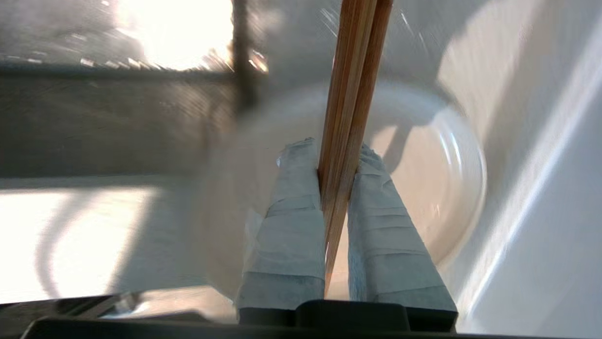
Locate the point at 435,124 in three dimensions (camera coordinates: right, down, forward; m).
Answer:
(0.093, -0.031, 0.217)

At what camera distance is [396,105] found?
0.680 ft

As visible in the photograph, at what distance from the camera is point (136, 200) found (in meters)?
0.215

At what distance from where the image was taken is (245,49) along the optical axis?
185 millimetres

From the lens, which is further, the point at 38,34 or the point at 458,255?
the point at 458,255

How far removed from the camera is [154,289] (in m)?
0.249

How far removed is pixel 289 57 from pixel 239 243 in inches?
5.28

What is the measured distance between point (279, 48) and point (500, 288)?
0.246m

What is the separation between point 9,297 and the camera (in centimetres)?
23.1

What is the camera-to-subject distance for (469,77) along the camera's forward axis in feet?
0.676

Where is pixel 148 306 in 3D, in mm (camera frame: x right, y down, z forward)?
(-126, 112, 256)

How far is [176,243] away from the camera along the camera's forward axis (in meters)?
0.235

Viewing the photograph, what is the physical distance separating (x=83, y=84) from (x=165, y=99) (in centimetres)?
4.5

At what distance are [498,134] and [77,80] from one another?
0.898ft

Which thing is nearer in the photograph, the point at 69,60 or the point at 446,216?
the point at 69,60

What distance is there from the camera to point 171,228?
9.02 inches

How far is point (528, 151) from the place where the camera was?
0.713ft

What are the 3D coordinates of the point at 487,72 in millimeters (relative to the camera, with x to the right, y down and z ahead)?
(124, -64, 206)

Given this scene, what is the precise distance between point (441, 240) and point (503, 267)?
4.9cm

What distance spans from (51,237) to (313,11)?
0.752 feet

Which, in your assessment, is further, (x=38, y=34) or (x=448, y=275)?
(x=448, y=275)
